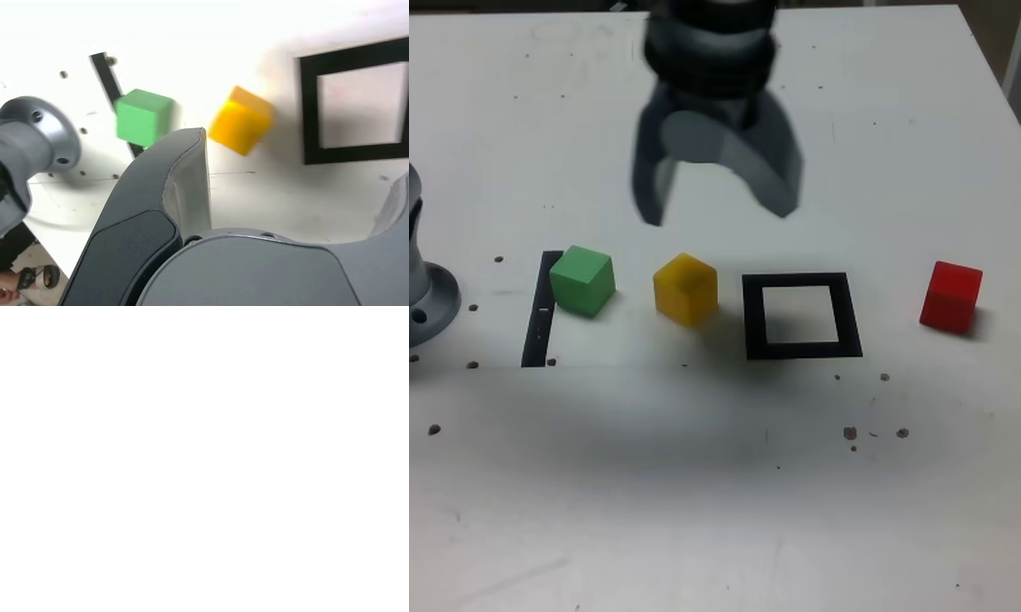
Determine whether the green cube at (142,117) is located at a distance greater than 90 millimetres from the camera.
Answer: yes
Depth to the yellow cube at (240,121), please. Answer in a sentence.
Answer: Along the camera's viewing axis, the yellow cube at (240,121) is 200 millimetres out.
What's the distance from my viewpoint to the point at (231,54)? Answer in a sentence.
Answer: Looking through the camera, the point at (231,54) is about 214 millimetres away.
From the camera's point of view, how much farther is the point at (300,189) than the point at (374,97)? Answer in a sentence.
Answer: The depth gap between the point at (374,97) and the farther point at (300,189) is 64 millimetres.
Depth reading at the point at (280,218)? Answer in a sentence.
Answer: The image puts the point at (280,218) at a depth of 296 millimetres.
